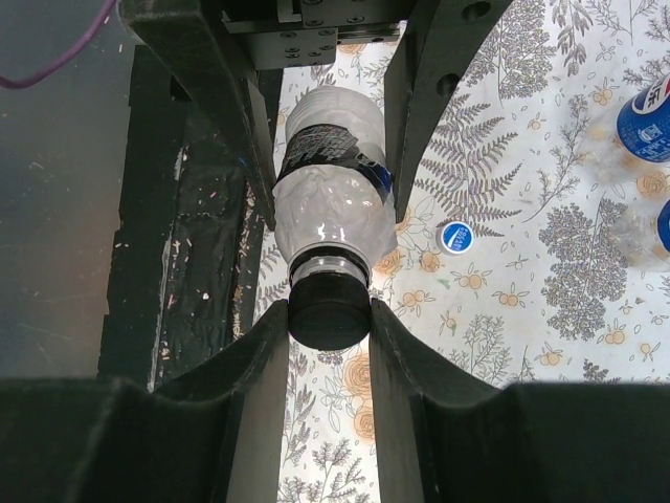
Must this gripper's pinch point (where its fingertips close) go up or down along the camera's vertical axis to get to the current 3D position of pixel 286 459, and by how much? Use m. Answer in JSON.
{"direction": "down", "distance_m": 0.161}

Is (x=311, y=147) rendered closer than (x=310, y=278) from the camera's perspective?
No

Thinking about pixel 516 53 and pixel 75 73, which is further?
pixel 75 73

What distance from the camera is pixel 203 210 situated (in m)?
0.39

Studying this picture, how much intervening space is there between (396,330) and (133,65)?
42.2 centimetres

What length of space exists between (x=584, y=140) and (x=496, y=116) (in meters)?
0.08

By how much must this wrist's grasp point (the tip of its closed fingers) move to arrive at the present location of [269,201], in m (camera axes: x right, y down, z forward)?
(-0.029, -0.044, 0.039)

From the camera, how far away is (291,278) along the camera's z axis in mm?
156

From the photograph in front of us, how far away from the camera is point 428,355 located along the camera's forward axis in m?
0.09

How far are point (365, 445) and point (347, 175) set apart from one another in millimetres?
280

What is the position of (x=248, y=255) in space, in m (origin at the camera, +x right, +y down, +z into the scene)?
(-0.082, -0.001, 0.390)

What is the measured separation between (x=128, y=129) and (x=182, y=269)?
0.493ft

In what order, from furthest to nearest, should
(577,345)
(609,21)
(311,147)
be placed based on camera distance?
(609,21), (577,345), (311,147)

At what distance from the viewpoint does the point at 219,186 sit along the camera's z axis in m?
0.39

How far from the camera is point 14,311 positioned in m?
0.39

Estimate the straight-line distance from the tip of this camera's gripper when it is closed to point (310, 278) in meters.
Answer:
0.02

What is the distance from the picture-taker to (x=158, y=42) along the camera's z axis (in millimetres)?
117

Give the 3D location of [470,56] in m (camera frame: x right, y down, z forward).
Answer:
(0.045, -0.066, 0.135)

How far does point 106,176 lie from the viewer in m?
0.40

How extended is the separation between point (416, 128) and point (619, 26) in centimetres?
35.8

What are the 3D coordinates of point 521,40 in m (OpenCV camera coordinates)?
(0.176, -0.204, 0.384)

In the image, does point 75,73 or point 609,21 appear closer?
point 609,21

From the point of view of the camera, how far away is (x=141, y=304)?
0.38m

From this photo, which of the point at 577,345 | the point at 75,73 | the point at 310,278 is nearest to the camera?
the point at 310,278

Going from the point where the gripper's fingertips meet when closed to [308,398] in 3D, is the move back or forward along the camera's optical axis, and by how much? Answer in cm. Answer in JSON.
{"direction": "forward", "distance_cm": 21.8}

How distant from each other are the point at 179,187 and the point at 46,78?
7.20 inches

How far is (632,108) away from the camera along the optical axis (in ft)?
0.96
